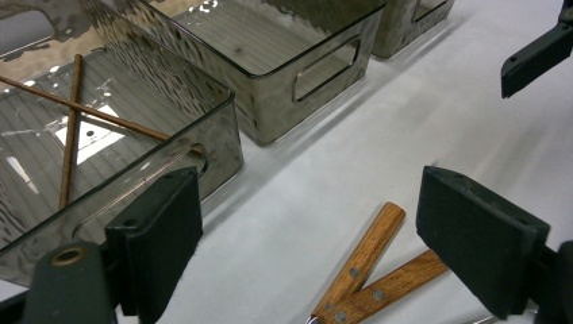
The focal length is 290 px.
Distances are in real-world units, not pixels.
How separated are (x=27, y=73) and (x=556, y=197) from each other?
50.7 centimetres

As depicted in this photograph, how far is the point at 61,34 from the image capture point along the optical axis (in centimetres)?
31.2

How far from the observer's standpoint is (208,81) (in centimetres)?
20.1

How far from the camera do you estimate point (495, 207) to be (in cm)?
6.7

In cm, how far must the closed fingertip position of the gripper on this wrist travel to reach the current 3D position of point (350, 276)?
10.0

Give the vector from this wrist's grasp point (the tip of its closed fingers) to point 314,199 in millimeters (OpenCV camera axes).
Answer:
(12, 21, 114)

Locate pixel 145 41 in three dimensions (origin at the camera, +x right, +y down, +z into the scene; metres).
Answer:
(-0.116, -0.100, 0.240)

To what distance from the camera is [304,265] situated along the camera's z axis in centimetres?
19.8

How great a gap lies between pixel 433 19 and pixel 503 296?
371 mm

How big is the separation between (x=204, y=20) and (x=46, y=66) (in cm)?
18.6

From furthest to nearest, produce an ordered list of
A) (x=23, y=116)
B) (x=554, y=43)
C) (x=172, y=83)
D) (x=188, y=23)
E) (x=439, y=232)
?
(x=188, y=23), (x=23, y=116), (x=172, y=83), (x=554, y=43), (x=439, y=232)

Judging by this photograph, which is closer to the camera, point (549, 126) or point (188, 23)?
point (549, 126)

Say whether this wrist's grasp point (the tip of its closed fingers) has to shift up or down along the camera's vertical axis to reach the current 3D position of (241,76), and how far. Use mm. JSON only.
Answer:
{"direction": "up", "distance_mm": 68}

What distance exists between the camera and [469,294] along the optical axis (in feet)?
0.609

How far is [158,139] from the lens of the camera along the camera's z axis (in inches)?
10.02

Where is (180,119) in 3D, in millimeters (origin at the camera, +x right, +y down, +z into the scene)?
(-98, -40, 272)

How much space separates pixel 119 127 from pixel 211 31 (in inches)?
6.85

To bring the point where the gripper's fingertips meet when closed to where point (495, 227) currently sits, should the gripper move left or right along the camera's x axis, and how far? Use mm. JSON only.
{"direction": "right", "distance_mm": 38}

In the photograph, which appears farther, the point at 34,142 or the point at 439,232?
the point at 34,142

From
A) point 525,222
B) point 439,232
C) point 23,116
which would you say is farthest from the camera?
point 23,116

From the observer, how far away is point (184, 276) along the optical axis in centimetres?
19.4

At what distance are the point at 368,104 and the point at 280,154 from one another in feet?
0.348

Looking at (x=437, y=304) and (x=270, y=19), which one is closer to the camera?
(x=437, y=304)

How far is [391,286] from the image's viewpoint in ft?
0.573

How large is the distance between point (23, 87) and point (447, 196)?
0.370m

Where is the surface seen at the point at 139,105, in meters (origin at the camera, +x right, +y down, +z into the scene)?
(-0.143, -0.055, 0.285)

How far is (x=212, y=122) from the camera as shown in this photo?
7.15 inches
